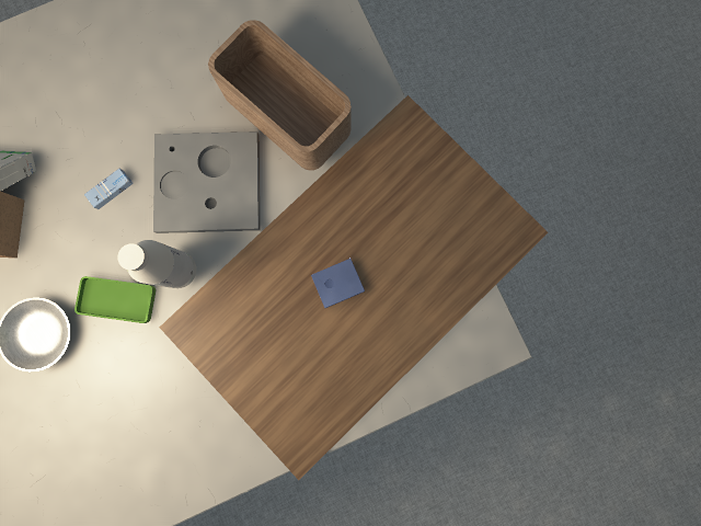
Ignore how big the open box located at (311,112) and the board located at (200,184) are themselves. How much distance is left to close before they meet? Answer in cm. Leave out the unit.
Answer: 0.6
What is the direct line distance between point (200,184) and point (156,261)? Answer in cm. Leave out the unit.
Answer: 16.7
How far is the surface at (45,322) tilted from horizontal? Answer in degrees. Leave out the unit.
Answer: 0
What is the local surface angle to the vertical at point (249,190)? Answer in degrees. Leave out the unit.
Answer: 90
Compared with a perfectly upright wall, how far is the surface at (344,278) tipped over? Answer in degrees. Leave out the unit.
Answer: 90
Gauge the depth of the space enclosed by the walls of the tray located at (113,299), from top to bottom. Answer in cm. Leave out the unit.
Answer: 1.0
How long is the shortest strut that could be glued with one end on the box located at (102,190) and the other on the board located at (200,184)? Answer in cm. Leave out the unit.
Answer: 3.5
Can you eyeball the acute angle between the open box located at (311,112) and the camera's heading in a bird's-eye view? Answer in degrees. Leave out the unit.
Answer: 48
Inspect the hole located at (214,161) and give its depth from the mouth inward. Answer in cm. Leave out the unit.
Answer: 1.2
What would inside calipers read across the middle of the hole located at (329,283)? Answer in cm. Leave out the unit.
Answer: 1.3
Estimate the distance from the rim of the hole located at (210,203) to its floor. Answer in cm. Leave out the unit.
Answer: 1.3
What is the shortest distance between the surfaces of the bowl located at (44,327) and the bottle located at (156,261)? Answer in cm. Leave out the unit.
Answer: 13.2
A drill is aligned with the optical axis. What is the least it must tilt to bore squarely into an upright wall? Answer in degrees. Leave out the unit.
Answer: 84
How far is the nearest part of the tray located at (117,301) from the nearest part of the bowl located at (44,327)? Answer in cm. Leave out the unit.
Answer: 1.2
